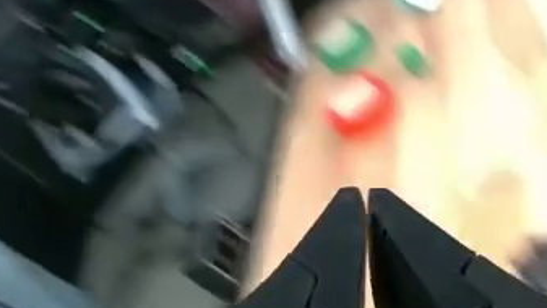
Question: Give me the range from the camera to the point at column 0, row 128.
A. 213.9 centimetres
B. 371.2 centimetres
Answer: A. 213.9 centimetres

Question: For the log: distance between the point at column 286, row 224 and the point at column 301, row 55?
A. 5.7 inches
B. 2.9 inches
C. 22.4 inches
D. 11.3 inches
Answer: D. 11.3 inches

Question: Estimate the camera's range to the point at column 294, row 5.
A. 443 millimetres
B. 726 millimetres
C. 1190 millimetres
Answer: B. 726 millimetres

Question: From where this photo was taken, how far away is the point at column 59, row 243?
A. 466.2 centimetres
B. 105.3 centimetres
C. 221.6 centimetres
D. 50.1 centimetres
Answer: C. 221.6 centimetres

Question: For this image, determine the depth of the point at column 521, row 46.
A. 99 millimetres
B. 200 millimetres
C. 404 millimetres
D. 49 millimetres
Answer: C. 404 millimetres

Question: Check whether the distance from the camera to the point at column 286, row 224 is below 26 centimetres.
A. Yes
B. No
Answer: B. No

